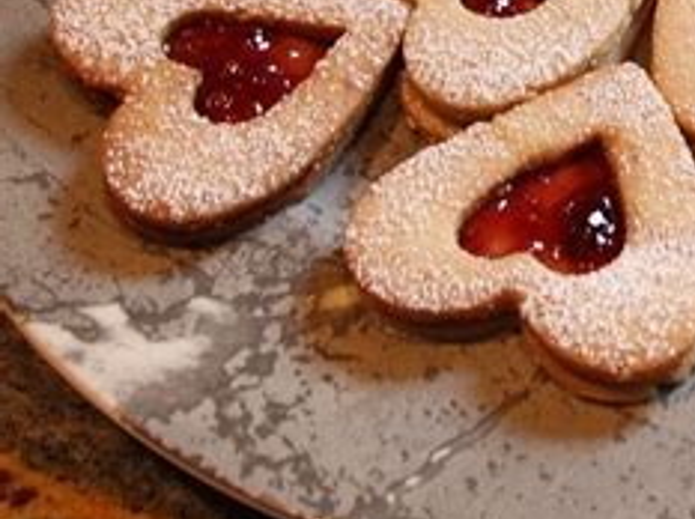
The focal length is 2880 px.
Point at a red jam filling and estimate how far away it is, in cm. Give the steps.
Position in the image: (243, 64)
Opposite edges: (168, 58), (314, 64)
Apparent size = √((314 − 168)² + (64 − 58)²) = 146 px
True size ≈ 2.6 cm
Depth = focal length × true size ÷ apparent size = 2880 × 2.6 ÷ 146 = 51.3 cm
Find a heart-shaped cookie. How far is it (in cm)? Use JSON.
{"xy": [556, 234], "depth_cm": 49.0}
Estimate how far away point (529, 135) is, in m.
0.497
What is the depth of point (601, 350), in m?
0.466
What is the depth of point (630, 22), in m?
0.523
